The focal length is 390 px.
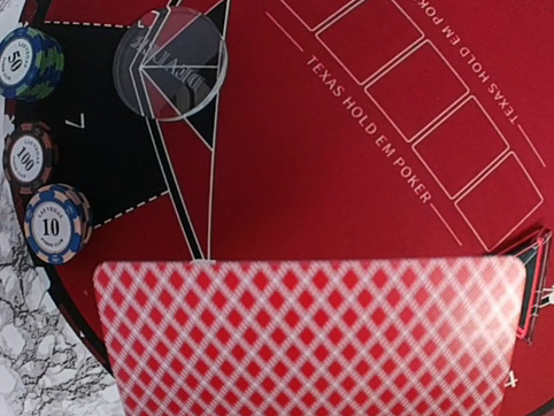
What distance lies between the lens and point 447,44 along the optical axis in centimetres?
17.7

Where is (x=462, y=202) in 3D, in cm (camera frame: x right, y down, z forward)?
(9.6, -0.3, 18.6)

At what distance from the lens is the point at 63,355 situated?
0.216 meters

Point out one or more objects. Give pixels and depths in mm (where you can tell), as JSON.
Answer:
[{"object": "card pack", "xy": [309, 375], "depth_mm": 51}, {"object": "clear disc", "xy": [171, 62]}]

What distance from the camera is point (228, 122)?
191 millimetres

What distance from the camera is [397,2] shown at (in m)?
0.177

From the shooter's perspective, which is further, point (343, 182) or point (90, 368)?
point (90, 368)

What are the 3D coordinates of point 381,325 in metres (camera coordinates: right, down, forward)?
(0.014, 0.016, 0.049)

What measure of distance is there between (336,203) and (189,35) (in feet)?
0.375

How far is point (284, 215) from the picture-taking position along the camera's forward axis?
0.193 meters

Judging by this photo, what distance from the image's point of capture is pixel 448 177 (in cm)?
18.5

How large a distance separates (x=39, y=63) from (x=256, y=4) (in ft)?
0.388

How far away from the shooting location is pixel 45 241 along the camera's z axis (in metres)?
0.187

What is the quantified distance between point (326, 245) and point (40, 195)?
0.156 meters

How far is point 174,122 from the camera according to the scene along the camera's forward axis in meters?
0.193

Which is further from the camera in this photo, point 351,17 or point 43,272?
point 43,272

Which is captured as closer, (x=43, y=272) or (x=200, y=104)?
(x=200, y=104)

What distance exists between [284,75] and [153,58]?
68 mm
